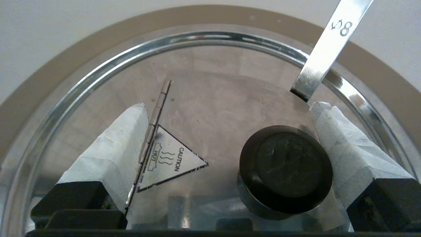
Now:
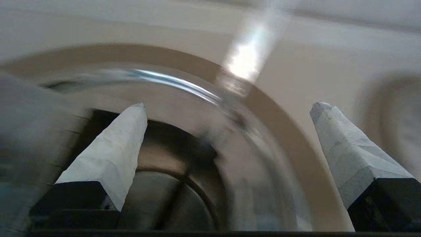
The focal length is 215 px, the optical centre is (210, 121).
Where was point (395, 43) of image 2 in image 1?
out of view
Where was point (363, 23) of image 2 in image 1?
out of view
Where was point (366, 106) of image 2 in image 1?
out of view
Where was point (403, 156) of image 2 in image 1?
out of view
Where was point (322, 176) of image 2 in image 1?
out of view
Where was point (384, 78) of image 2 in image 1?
out of view
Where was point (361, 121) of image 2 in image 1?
out of view
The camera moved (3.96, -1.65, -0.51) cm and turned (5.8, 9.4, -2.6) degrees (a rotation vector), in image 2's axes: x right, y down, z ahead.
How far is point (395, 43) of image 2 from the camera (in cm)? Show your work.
Same point in image 1: out of view, so can't triangulate
Depth by eye: about 28.3 cm
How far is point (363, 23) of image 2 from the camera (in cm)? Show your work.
Same point in image 1: out of view, so can't triangulate
Depth by eye: about 27.8 cm
